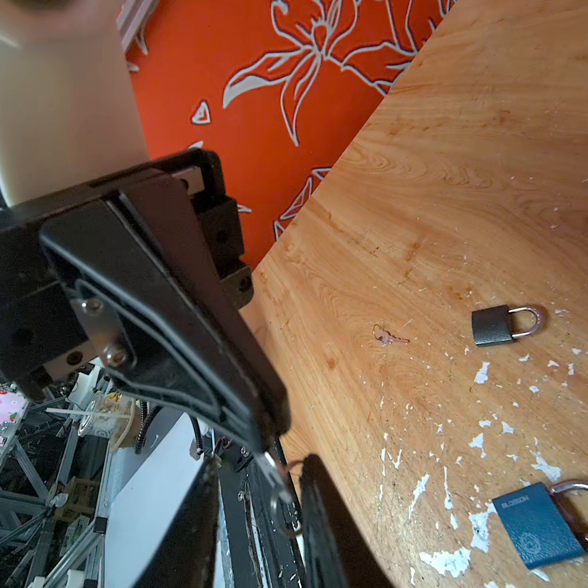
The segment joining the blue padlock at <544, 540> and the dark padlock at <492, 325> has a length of 14.4cm.
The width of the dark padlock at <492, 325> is 3.0cm.
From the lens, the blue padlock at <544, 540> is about 20.7cm away.
